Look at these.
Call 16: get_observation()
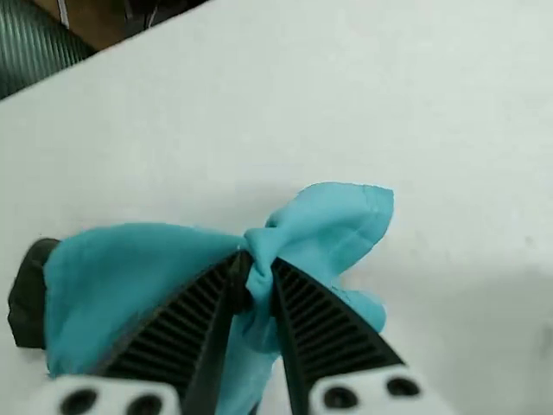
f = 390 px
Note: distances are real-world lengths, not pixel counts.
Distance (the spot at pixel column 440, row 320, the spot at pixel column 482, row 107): 17 centimeters
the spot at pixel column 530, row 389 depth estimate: 27 centimeters
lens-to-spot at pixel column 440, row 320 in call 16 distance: 29 centimeters
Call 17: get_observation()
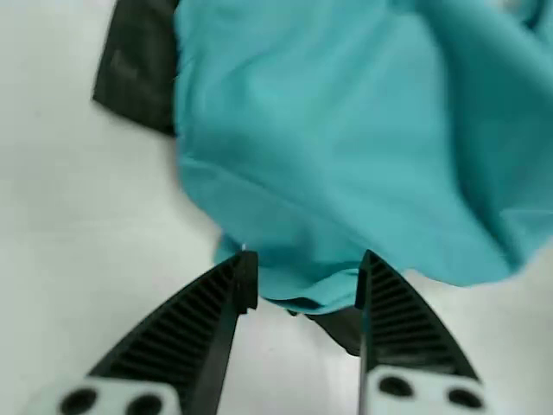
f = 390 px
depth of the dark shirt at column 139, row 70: 25 centimeters
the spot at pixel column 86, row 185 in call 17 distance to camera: 28 centimeters
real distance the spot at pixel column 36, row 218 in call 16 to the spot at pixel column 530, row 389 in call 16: 44 centimeters
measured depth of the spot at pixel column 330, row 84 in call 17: 24 centimeters
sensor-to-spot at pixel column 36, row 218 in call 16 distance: 38 centimeters
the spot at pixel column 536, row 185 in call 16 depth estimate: 29 centimeters
